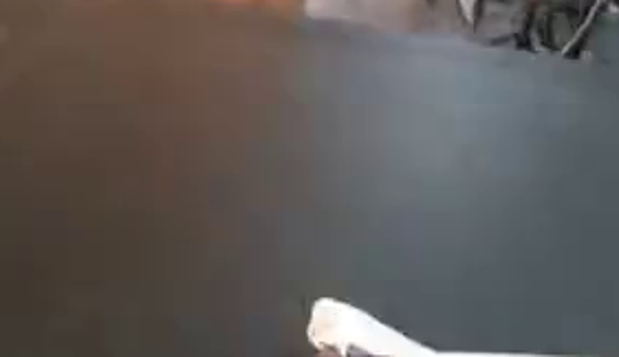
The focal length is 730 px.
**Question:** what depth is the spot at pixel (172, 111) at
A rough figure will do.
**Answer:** Approx. 15 in

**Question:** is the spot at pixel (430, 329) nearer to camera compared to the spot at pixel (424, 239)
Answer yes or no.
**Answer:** Yes

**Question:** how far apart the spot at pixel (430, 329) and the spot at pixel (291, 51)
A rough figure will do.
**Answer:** Approx. 10 in

